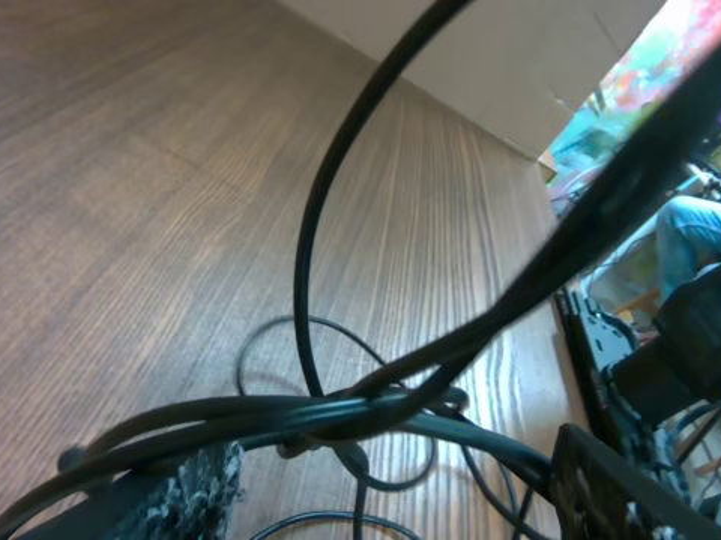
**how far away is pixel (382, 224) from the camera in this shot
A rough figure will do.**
48cm

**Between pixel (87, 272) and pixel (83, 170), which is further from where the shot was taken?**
pixel (83, 170)

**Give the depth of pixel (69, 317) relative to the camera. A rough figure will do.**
27cm

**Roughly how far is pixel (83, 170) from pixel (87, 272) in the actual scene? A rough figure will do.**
9cm

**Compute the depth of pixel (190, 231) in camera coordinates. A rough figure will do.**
35cm

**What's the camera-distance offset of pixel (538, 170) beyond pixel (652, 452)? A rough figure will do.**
45cm

